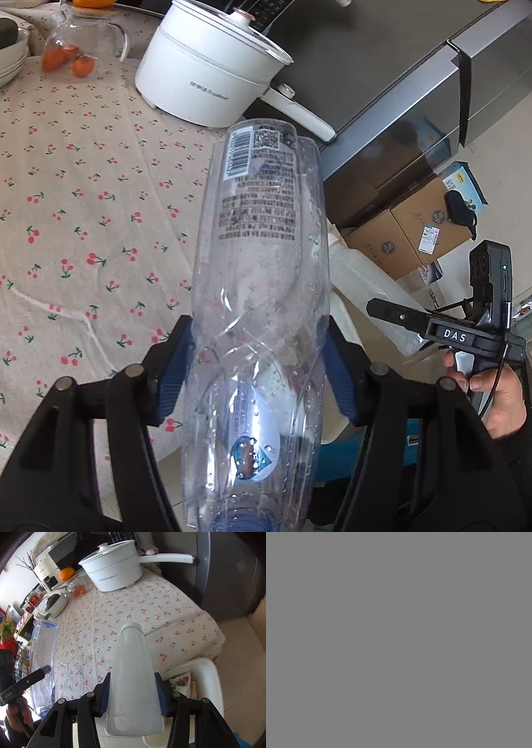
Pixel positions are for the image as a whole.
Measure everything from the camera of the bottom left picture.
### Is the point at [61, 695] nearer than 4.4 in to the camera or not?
No.

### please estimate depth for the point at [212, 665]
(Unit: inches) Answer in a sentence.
The point at [212, 665] appears at a camera distance of 8.2 in.

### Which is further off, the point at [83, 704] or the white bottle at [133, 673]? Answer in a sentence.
Of the point at [83, 704] and the white bottle at [133, 673], the one farther from the camera is the white bottle at [133, 673].

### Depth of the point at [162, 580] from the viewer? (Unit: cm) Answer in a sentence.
The range from the camera to the point at [162, 580] is 31.2 cm.

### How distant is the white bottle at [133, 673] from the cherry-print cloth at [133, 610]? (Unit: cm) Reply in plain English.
Straight-line distance, the cherry-print cloth at [133, 610] to the white bottle at [133, 673]: 23.5 cm.

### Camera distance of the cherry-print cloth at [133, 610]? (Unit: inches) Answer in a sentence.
In this image, the depth of the cherry-print cloth at [133, 610] is roughly 11.2 in.

